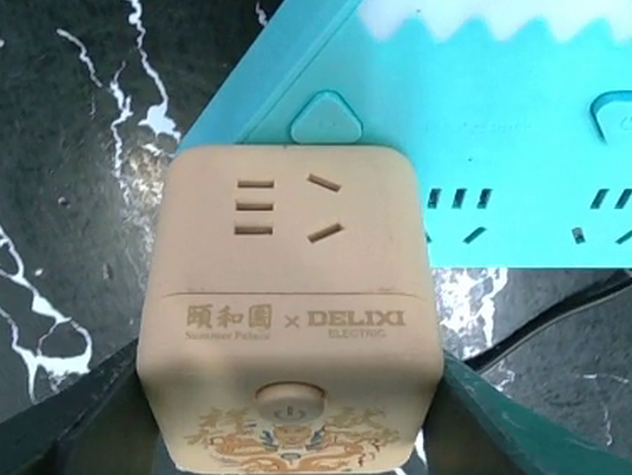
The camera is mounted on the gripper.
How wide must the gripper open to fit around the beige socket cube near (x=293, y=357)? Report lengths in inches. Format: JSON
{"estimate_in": 2.1}
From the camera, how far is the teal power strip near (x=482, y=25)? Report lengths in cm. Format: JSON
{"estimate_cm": 12.9}
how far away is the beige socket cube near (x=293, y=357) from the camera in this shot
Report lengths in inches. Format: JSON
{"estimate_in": 4.5}
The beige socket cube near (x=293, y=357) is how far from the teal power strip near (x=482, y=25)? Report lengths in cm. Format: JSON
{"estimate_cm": 7.5}
